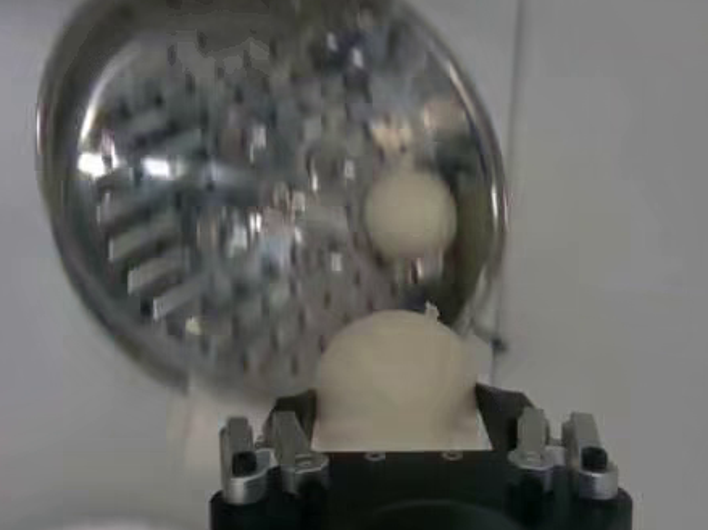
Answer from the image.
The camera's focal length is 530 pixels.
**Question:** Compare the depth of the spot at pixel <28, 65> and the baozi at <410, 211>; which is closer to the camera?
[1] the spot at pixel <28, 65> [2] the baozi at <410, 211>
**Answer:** [2] the baozi at <410, 211>

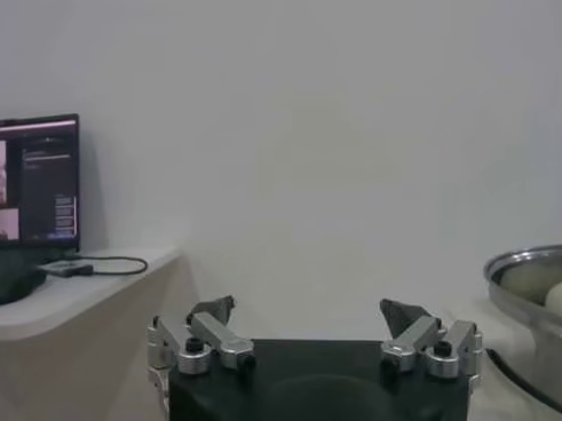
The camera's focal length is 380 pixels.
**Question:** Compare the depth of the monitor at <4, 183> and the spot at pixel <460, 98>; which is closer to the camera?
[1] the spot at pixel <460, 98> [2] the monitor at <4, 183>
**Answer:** [1] the spot at pixel <460, 98>

